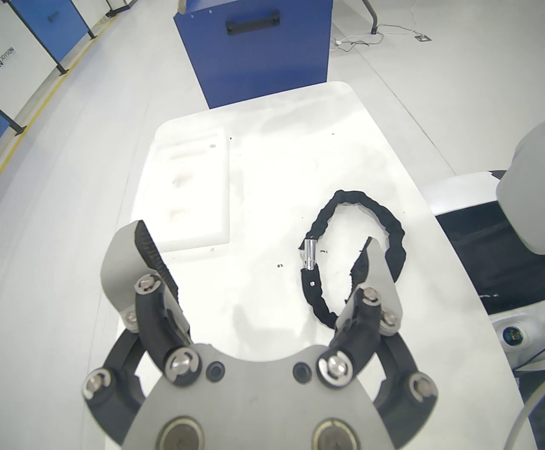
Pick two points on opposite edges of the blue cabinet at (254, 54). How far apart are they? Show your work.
True size ≈ 40.7 cm
Edges: (187, 54), (328, 54)
Size in pixels = 328 - 187 = 141 px
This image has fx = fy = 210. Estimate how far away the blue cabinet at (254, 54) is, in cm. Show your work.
Distance from the camera = focal length * true size / size in pixels = 210 * 40.7 / 141 = 60.6 cm
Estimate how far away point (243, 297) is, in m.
0.342
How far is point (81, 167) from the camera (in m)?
1.638
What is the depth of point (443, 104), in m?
1.311
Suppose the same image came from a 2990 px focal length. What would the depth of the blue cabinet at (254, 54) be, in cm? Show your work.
Distance from the camera = focal length * true size / size in pixels = 2990 * 40.7 / 141 = 863.1 cm
